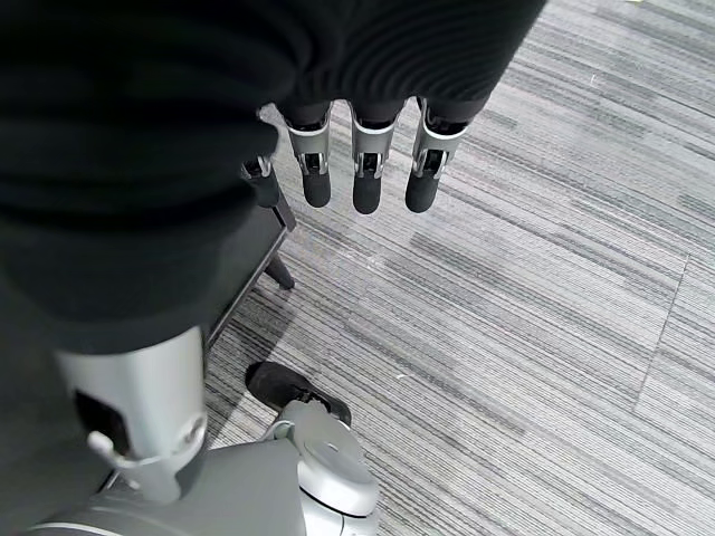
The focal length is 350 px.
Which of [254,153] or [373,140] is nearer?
[254,153]

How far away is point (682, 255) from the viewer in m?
0.61

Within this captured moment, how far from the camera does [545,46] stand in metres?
0.74

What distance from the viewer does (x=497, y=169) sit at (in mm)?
678

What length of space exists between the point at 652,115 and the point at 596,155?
0.15 meters

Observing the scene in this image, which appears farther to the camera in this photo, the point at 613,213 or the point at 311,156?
the point at 613,213

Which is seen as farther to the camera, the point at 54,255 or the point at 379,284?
the point at 379,284

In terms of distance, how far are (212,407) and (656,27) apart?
1181 millimetres

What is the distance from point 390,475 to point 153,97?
603 mm

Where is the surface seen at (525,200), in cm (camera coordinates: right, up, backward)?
(34.4, 15.9, -65.6)

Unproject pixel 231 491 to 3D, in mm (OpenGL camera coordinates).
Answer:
(-42, -81, -139)

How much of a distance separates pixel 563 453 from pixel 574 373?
0.407 feet

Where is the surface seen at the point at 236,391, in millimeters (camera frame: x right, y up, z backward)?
(-176, -179, -602)

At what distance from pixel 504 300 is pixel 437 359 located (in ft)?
0.51

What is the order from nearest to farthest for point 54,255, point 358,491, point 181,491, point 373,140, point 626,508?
point 54,255 → point 181,491 → point 373,140 → point 358,491 → point 626,508

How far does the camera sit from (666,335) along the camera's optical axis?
0.57 metres

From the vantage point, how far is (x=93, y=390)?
0.206 ft

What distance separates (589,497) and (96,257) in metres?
0.70

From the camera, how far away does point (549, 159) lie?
2.215 ft

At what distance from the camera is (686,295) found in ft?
1.94

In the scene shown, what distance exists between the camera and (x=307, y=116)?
0.14 m

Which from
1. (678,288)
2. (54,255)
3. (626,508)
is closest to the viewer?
(54,255)

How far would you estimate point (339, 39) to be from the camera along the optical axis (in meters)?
0.06
